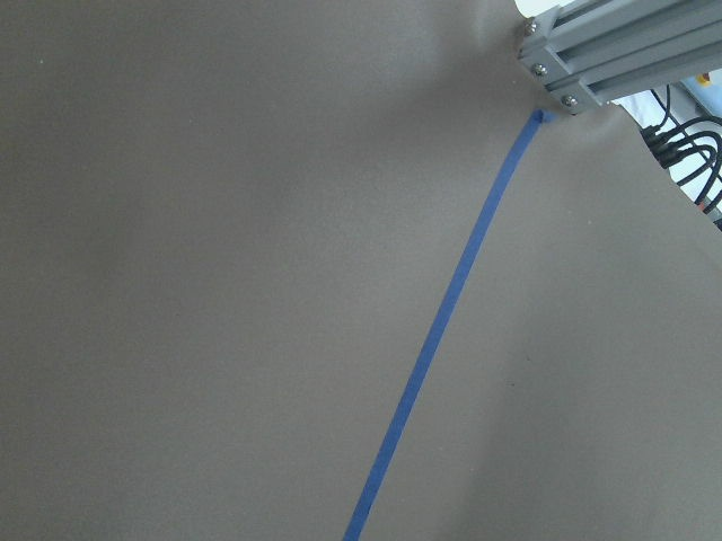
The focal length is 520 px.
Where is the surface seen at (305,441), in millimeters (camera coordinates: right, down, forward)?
(-30, 90, 278)

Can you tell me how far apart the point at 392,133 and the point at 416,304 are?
0.101 m

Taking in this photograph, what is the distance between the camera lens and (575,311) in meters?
0.378

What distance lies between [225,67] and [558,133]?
9.16 inches

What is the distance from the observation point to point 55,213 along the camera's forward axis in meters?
0.222

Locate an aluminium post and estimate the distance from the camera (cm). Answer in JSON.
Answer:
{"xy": [608, 45], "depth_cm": 30.0}

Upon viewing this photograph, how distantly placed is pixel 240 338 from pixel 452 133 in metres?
0.177

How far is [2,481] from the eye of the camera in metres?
0.214

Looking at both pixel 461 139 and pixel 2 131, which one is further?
pixel 461 139

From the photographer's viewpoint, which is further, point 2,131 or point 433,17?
point 433,17

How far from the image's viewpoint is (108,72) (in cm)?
23.1

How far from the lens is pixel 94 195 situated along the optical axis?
22.9cm

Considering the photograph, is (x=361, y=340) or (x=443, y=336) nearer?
(x=361, y=340)

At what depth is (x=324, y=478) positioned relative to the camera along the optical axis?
11.17 inches

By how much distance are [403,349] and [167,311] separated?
134 millimetres

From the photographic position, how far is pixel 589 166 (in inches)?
15.04

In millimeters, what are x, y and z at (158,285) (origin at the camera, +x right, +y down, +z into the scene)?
(-94, 6, 242)

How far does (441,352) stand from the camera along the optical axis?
32.1 cm
